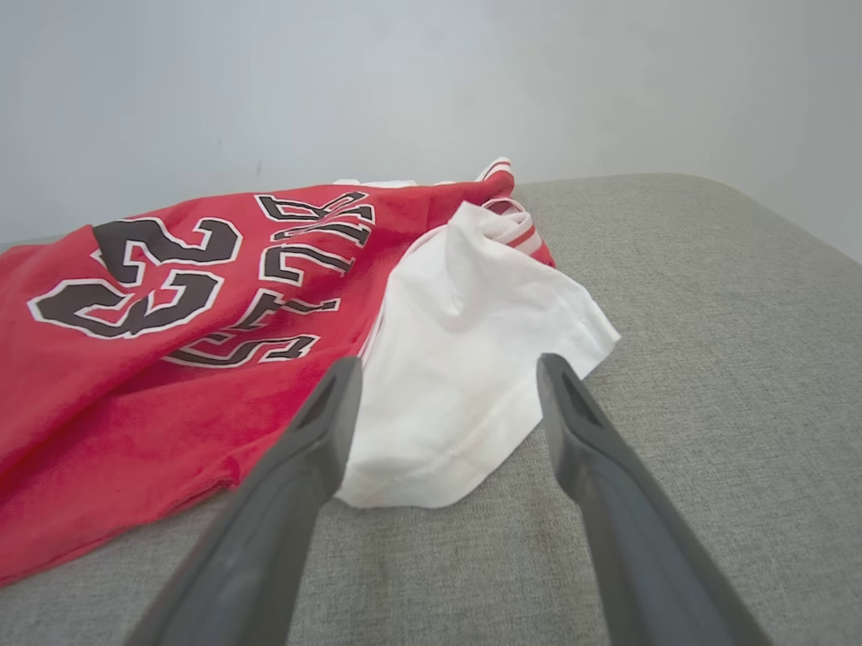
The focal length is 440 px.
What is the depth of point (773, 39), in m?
0.514
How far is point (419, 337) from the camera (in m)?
0.170
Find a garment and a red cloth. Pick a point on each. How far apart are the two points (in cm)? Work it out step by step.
Garment: pixel (482, 310), depth: about 17.9 cm
Red cloth: pixel (74, 429), depth: about 16.9 cm
Gap in the image plane: about 16.9 cm
Depth gap = 17.9 - 16.9 = 1.0 cm
Straight-line distance = sqrt(gap in the image plane^2 + depth gap^2) = sqrt(16.9^2 + 1.0^2) = 16.9 cm
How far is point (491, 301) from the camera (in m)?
0.179
